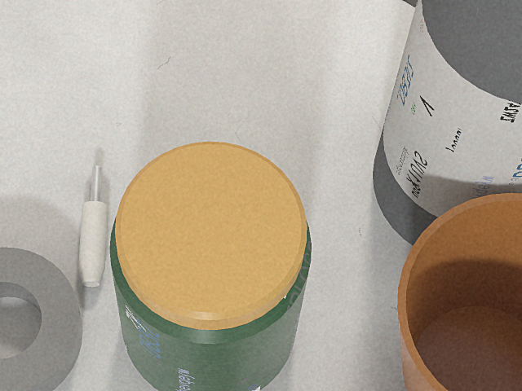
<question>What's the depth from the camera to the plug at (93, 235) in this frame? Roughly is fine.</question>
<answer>60 cm</answer>
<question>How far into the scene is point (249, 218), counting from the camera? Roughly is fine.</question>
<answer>50 cm</answer>
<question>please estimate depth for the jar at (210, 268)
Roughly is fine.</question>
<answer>49 cm</answer>
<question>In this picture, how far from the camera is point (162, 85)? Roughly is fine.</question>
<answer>64 cm</answer>
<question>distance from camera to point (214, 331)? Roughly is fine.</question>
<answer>50 cm</answer>
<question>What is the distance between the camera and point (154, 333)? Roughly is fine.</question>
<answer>51 cm</answer>
